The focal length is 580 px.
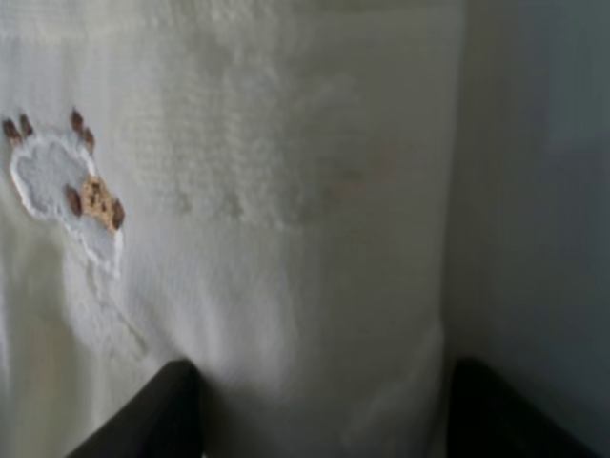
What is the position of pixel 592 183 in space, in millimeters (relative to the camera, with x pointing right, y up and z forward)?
(44, 7, 90)

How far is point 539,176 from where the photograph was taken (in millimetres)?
94

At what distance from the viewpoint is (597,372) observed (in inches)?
3.92

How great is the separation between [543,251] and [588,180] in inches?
0.55

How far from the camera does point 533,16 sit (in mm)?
87

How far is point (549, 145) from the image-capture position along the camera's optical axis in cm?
9.2

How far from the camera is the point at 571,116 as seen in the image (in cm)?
8.8

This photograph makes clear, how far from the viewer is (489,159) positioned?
0.319 feet

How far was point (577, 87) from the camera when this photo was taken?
0.087m

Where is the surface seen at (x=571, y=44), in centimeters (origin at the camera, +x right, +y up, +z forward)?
(3.8, 2.7, 8.5)

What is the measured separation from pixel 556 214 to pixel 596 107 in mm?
18

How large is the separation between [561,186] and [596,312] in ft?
0.072

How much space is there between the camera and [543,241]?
0.097 meters

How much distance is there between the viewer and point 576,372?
102mm

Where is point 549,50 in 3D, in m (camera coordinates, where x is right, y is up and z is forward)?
(0.036, 0.027, 0.087)
